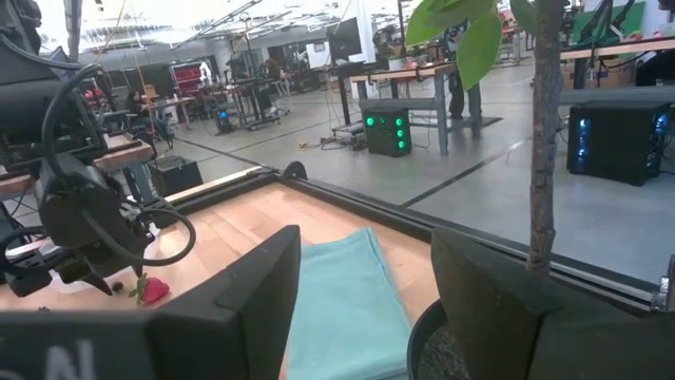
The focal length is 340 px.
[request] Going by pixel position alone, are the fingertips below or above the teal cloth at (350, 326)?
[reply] The fingertips appear above the teal cloth at (350, 326) in the image.
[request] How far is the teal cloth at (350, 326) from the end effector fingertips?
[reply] Around 0.247 m to the teal cloth.
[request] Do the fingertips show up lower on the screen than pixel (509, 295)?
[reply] No.
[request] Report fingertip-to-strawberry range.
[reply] Distance is 0.446 m.
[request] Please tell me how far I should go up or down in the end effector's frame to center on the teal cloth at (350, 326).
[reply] The gripper should go 0.183 m down.
